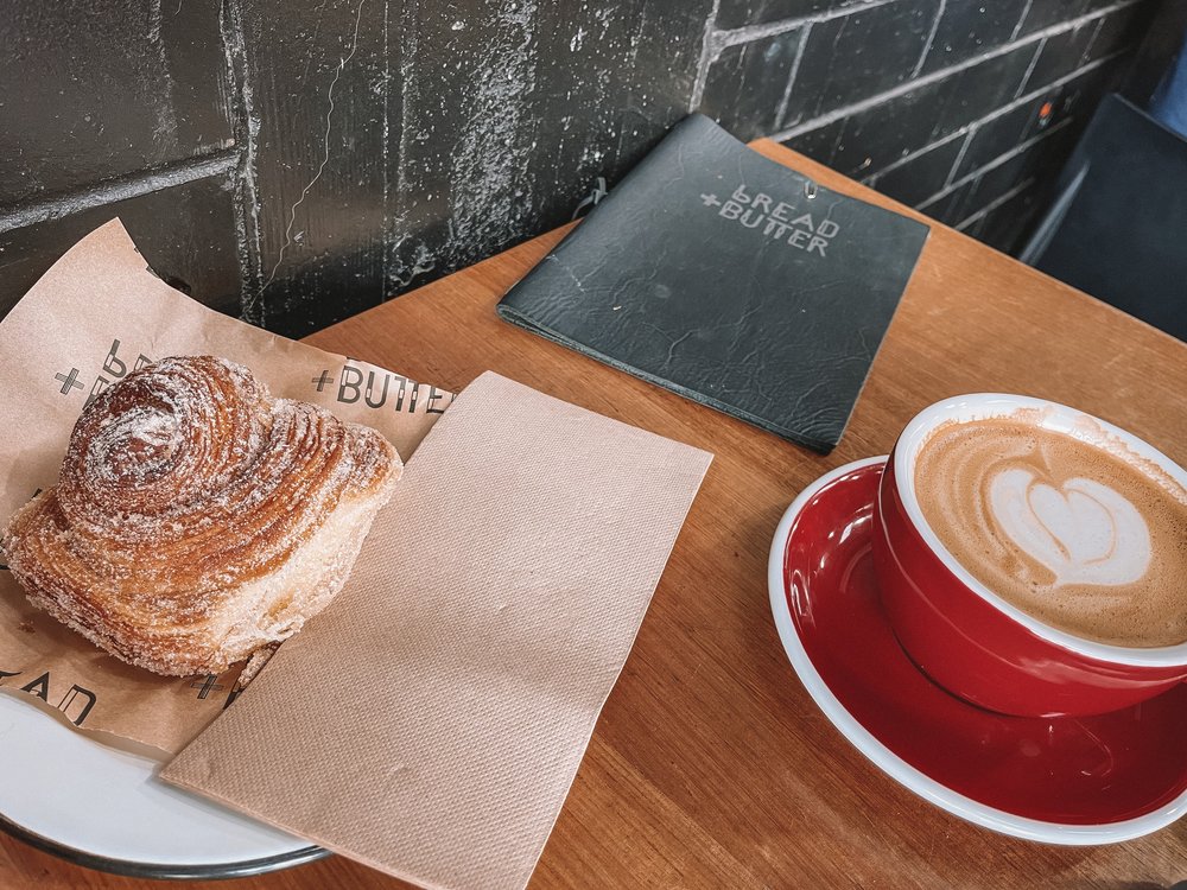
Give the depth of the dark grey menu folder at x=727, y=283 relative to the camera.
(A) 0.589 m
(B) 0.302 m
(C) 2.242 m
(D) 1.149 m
(A) 0.589 m

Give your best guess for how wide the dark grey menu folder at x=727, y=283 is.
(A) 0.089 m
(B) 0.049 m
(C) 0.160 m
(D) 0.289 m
(C) 0.160 m

